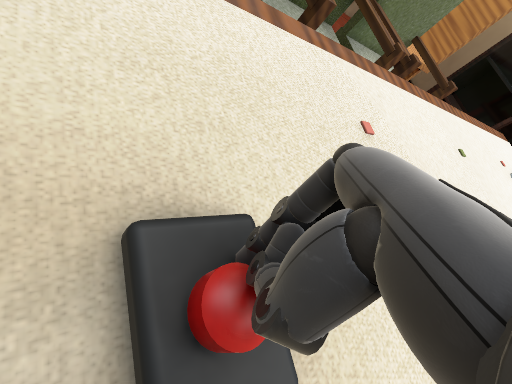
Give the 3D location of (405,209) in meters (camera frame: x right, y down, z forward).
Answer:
(0.040, 0.005, 0.073)

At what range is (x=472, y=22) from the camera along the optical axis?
2.126 m

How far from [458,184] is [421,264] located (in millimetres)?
690

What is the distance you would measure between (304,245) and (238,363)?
10.0 cm

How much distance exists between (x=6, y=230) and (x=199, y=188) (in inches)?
4.50

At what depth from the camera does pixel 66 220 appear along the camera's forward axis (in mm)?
155

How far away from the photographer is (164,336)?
0.137 metres

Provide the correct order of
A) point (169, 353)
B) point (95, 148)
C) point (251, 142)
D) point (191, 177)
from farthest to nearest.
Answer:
1. point (251, 142)
2. point (191, 177)
3. point (95, 148)
4. point (169, 353)

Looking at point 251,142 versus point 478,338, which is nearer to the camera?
point 478,338

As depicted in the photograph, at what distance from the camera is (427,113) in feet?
2.390

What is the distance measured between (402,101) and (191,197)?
623 millimetres

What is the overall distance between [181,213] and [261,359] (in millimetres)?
107

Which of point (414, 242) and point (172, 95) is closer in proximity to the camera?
point (414, 242)

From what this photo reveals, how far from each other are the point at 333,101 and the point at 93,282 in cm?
39.5

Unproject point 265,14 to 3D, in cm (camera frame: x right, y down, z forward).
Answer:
(1.5, -28.5, 44.1)

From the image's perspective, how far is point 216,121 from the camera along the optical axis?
259 mm

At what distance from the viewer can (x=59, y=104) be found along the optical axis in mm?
181

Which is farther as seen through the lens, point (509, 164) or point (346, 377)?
point (509, 164)

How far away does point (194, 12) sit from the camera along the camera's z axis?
316mm

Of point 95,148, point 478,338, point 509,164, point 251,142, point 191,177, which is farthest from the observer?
point 509,164

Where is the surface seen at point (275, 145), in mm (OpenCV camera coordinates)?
(21, -50, 295)

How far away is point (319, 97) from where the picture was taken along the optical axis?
40.5 centimetres

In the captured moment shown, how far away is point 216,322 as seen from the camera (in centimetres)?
12.9
